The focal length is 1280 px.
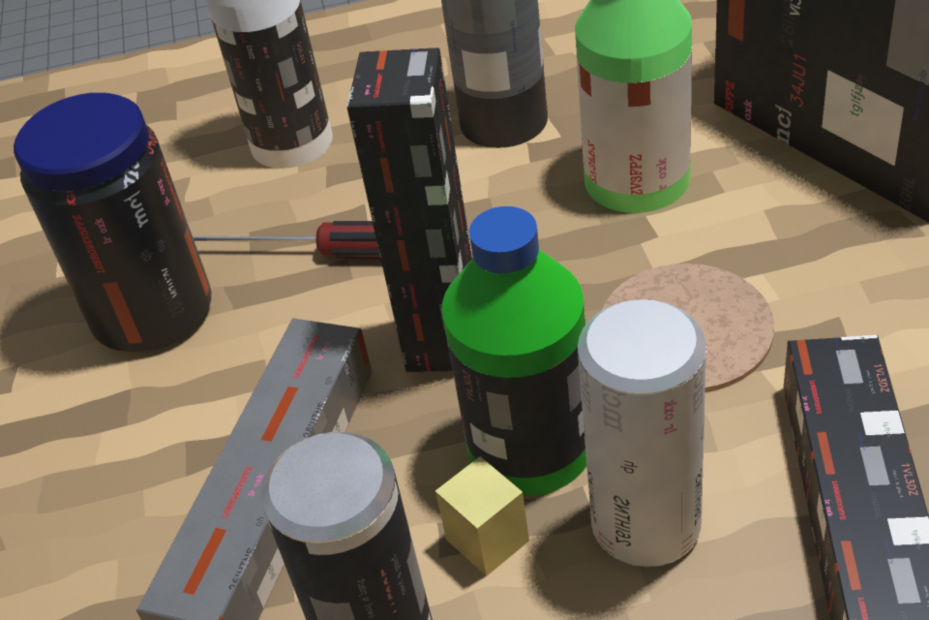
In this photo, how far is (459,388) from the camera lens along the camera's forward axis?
24.21 inches

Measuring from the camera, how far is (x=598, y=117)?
74.4 cm

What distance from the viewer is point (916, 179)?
0.736m

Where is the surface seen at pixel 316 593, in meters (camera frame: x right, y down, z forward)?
(-0.059, 0.113, 0.511)

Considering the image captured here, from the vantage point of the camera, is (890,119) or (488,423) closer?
(488,423)

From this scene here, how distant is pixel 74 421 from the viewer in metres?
0.717

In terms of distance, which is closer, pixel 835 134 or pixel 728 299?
pixel 728 299

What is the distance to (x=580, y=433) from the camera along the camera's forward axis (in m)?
0.630

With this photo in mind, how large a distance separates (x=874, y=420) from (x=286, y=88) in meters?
0.418

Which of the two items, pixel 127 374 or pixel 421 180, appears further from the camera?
pixel 127 374

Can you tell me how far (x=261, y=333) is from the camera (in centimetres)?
74.8

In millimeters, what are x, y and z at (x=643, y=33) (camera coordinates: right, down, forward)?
(98, -152, 700)

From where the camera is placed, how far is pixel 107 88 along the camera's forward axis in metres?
0.948

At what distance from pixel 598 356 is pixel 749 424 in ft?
0.551

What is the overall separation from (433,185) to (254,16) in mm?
228

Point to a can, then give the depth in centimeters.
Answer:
(644, 429), 53.0 centimeters

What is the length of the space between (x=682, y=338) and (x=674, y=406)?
0.028m

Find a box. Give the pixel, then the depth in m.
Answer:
(411,192), 0.617 m

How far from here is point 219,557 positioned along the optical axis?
59.5cm
